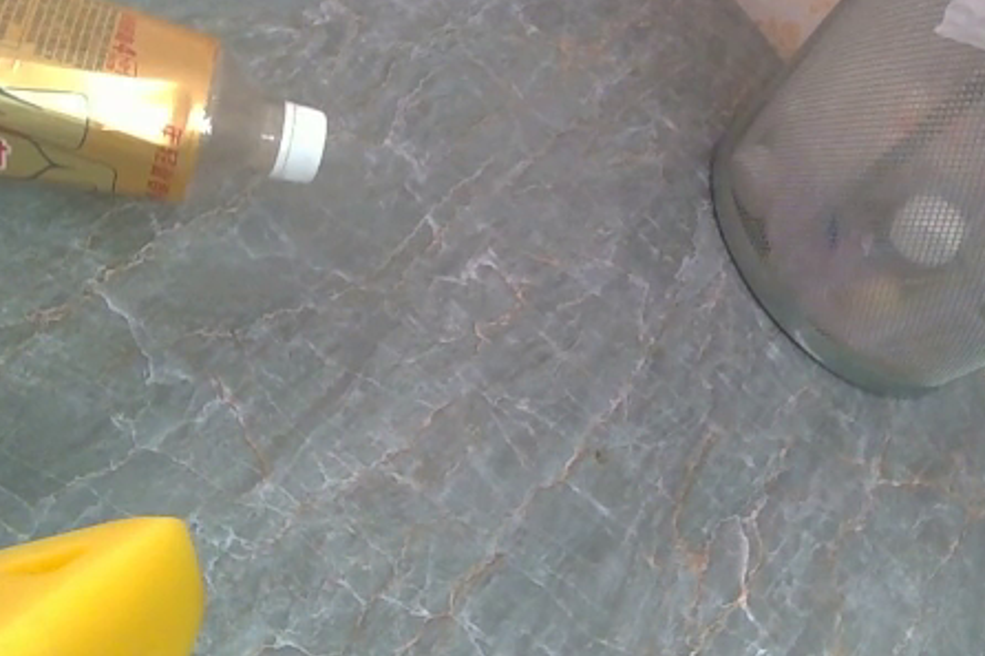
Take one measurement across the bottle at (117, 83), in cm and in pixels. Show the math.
Actual size: about 6.2 cm
Opposite edges: (103, 190), (127, 11)
Size in pixels = sqrt((127 - 103)^2 + (190 - 11)^2) = 181 px
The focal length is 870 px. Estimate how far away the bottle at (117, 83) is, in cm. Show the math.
Distance from the camera = focal length * actual size / size in pixels = 870 * 6.2 / 181 = 29.8 cm
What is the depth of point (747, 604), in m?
0.38
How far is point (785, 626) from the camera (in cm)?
38.5
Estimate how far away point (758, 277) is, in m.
0.49
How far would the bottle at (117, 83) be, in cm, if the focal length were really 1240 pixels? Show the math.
Distance from the camera = focal length * actual size / size in pixels = 1240 * 6.2 / 181 = 42.5 cm
